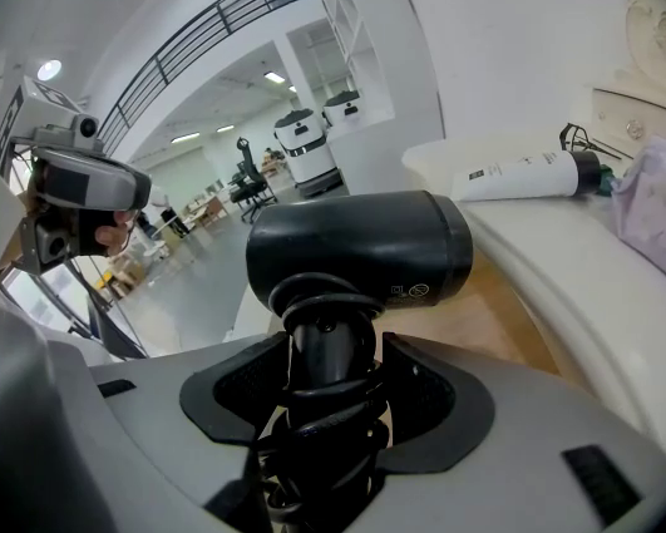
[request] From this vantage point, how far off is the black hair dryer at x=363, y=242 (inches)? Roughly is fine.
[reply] 3 inches
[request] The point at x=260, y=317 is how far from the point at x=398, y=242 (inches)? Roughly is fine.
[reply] 6 inches
